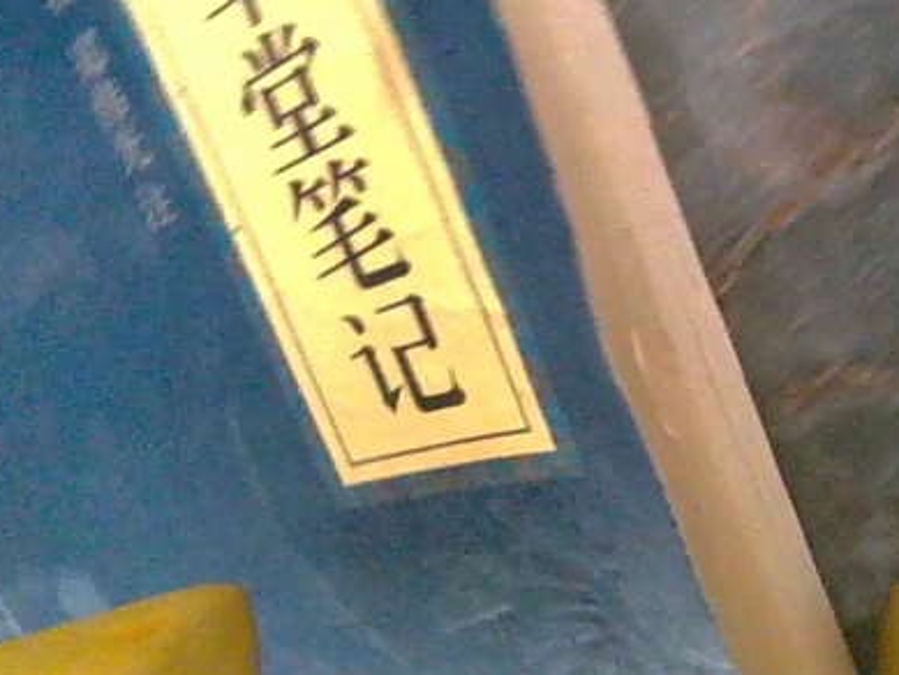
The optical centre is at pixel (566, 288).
Input: Output the position of the book relative to the camera: x, y, z in centimeters, axes x right, y down, z forward.
Output: (-3.9, -0.2, 10.4)
